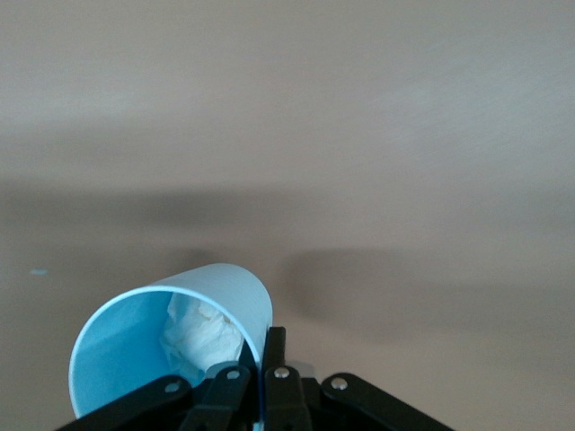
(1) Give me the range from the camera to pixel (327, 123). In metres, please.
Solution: around 0.253 m
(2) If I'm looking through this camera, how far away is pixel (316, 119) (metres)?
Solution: around 0.254 m
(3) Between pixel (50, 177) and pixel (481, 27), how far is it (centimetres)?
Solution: around 34.5 cm
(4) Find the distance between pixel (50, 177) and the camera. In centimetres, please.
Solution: around 28.7 cm
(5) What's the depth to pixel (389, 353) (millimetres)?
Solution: around 277 mm
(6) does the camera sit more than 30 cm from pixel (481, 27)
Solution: no
